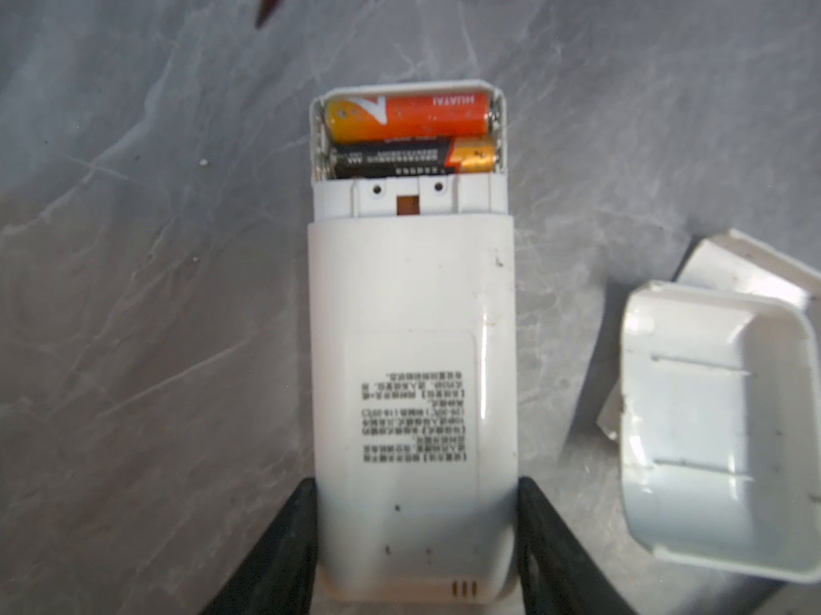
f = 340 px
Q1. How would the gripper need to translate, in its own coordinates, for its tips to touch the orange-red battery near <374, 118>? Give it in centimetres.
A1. 1.0 cm to the left; 8.7 cm up; 3.8 cm forward.

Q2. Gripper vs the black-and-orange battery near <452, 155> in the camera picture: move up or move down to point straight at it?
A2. Up.

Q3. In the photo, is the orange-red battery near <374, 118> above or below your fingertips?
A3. Above.

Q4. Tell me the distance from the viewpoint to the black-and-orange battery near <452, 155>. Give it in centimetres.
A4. 8.9 cm.

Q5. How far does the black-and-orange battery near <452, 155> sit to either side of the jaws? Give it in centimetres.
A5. 1.0 cm to the right.

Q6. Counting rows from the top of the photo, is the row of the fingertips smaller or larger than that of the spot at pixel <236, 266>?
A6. Larger.

